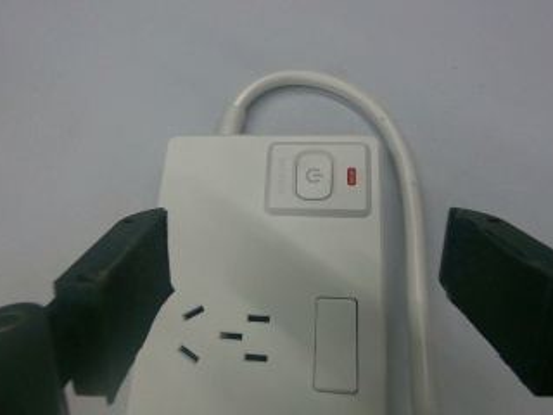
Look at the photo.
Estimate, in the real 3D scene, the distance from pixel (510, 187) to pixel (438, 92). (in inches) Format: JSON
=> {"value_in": 2.1}
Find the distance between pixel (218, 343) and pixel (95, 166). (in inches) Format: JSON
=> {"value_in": 4.4}
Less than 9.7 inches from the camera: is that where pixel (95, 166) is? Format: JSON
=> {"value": true}
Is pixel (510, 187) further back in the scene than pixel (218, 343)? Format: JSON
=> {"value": true}
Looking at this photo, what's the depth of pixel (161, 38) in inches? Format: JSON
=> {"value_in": 8.0}
